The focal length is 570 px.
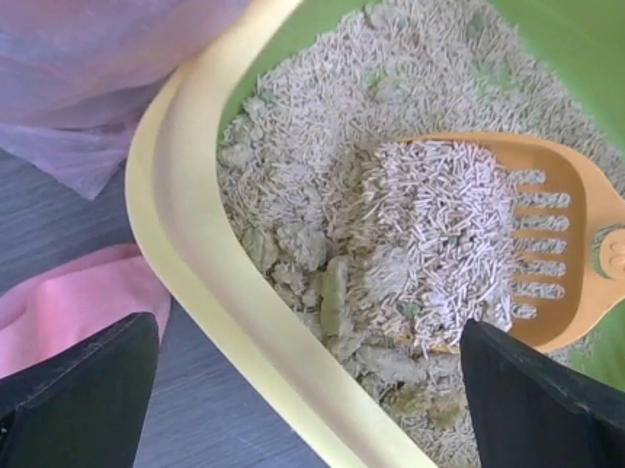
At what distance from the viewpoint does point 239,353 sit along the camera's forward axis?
25.2cm

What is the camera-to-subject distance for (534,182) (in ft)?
0.864

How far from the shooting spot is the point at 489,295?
269 mm

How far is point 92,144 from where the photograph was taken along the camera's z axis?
31.0cm

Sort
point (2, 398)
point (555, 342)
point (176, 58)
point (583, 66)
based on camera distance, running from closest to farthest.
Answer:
point (2, 398) → point (176, 58) → point (555, 342) → point (583, 66)

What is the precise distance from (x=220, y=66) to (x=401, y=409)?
0.715 ft

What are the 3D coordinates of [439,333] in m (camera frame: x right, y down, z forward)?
(0.064, 0.050, 0.282)

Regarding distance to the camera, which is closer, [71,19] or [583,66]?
[71,19]

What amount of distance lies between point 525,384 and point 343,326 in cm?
20.3

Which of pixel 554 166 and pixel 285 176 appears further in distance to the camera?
pixel 285 176

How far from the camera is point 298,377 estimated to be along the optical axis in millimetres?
204

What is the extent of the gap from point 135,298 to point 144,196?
8.3 centimetres

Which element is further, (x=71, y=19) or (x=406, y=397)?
(x=406, y=397)

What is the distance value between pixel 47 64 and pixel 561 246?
8.54 inches

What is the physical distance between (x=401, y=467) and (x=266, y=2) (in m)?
0.172

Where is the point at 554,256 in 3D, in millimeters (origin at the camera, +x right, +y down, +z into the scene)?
(109, 10, 254)

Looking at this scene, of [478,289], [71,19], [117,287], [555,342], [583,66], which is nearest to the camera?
[71,19]

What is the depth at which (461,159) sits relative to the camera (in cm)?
27.8

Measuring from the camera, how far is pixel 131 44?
189mm

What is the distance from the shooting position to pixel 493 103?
0.353m

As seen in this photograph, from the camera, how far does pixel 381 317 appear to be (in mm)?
294

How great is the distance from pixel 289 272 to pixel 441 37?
0.170 m

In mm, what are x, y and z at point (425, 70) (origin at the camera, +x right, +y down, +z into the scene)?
(68, -99, 349)
